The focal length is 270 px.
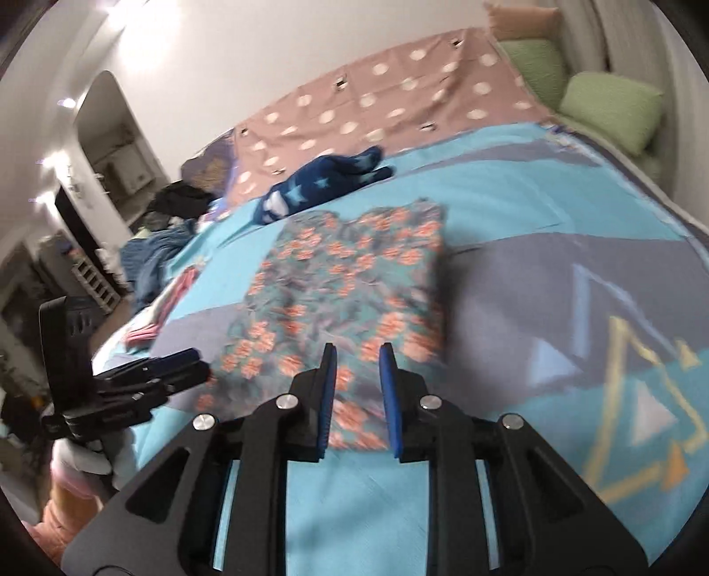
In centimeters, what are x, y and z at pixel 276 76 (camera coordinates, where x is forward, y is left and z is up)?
(112.8, 42.9, 111.0)

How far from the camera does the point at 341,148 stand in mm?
927

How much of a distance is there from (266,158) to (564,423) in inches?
54.51

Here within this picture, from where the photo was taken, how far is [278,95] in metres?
1.19

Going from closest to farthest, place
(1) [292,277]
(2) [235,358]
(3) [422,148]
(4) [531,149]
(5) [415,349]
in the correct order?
(5) [415,349], (2) [235,358], (1) [292,277], (4) [531,149], (3) [422,148]

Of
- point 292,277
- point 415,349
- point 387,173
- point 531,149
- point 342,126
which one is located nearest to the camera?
point 415,349

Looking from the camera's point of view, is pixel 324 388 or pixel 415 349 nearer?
pixel 324 388

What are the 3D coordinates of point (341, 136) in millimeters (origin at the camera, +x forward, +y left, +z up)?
(989, 57, 582)

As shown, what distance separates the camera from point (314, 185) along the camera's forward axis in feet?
1.67

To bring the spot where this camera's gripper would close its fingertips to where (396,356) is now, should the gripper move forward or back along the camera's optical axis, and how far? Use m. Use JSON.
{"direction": "forward", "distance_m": 0.037}

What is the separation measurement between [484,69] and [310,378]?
1.31m

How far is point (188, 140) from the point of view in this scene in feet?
4.70

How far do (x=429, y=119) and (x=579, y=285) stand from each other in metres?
0.93

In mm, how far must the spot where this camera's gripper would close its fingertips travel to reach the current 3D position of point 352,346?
61

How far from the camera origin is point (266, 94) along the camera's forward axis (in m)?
1.20

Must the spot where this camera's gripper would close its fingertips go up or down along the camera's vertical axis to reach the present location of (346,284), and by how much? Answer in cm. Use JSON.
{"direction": "up", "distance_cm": 3.3}

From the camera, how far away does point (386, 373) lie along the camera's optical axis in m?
0.10

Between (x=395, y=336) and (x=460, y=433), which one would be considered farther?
(x=395, y=336)

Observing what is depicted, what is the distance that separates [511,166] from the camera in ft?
1.22

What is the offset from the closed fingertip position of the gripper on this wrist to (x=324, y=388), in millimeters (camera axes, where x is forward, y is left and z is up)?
(-40, 12, -1)

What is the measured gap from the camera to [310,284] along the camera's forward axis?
0.925 feet

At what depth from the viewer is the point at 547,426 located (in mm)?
111

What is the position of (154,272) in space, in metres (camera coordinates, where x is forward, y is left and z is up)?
(0.891, 0.819, 0.034)

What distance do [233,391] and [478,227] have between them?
0.29 metres

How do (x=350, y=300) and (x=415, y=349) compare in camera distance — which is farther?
(x=350, y=300)

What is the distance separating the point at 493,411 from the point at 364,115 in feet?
3.90

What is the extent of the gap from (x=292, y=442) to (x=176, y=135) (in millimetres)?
2144
